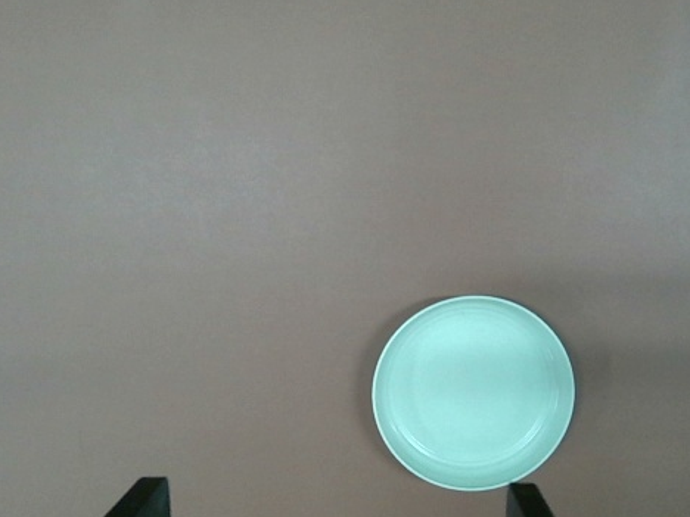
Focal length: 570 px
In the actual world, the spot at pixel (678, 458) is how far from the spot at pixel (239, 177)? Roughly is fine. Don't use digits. Fifty-four centimetres
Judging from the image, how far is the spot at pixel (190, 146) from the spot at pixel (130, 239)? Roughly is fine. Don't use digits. Eleven centimetres
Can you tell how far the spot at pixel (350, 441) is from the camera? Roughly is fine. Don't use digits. Fifty-nine centimetres
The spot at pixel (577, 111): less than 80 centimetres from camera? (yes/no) Yes
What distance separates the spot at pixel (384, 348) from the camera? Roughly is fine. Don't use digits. Fifty-eight centimetres
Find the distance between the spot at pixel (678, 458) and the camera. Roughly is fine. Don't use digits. Fifty-six centimetres
